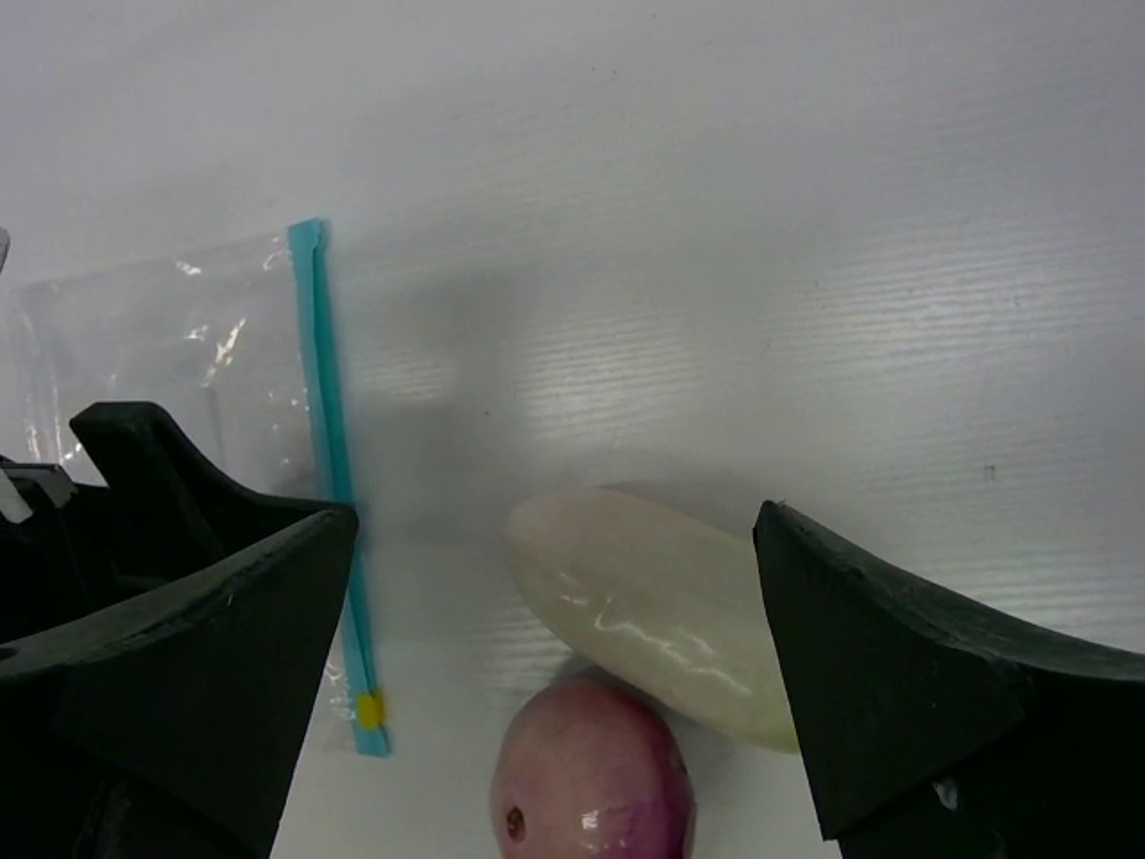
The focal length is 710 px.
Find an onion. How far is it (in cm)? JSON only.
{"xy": [591, 782], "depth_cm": 20.8}
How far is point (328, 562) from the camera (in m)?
0.137
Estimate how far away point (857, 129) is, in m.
0.232
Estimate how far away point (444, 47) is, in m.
0.275
